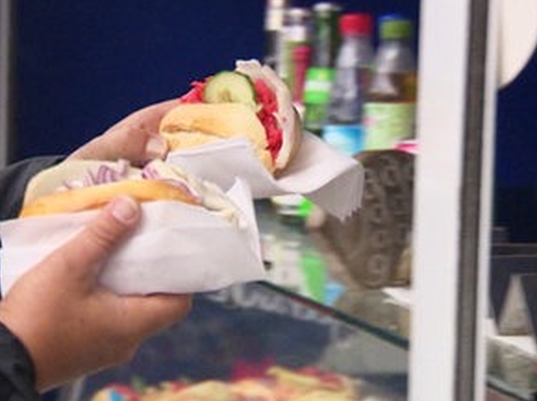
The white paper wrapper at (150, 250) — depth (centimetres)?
144.8 cm, roughly.
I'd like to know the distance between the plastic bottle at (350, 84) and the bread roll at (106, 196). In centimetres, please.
Close to 72.1 cm.
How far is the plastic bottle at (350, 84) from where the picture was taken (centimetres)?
Close to 213.7 cm.
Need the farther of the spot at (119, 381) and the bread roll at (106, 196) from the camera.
I'd go with the spot at (119, 381).
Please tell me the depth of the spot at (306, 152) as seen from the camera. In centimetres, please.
That's 166.3 cm.
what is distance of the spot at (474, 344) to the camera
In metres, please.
Around 1.635 m.
